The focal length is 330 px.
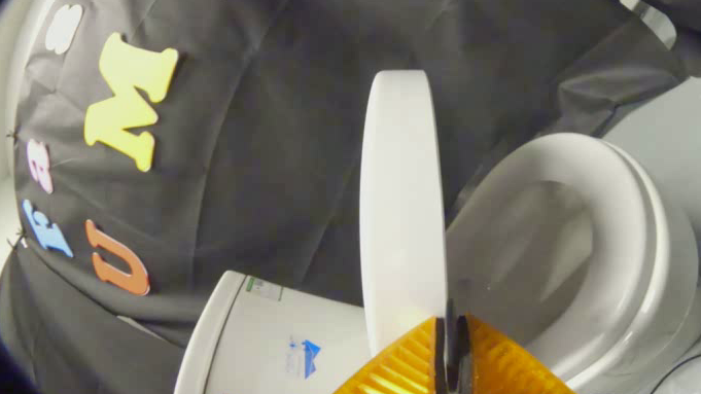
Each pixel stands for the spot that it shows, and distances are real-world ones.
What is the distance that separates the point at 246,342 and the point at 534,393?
0.479 m

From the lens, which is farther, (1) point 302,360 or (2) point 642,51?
(2) point 642,51

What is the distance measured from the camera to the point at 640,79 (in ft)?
1.933

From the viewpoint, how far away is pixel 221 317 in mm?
477

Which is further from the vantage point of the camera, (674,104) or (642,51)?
(642,51)

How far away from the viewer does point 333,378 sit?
43.4 centimetres

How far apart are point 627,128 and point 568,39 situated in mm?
336

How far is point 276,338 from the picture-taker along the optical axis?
0.479 meters

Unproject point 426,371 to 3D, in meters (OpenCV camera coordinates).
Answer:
(0.021, 0.067, 0.094)

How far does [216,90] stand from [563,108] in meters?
1.025

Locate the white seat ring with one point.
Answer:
(606, 223)

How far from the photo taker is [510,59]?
30.38 inches

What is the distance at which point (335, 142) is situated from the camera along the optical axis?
3.080 ft

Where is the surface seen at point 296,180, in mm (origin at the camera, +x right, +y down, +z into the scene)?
(-162, -54, 983)

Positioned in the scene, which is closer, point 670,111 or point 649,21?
point 670,111

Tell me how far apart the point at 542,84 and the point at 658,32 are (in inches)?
20.03

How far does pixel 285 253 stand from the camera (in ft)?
3.566

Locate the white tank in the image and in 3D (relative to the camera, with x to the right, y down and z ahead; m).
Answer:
(255, 347), at (-0.165, 0.258, 0.448)

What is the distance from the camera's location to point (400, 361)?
103 millimetres

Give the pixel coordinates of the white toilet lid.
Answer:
(401, 203)
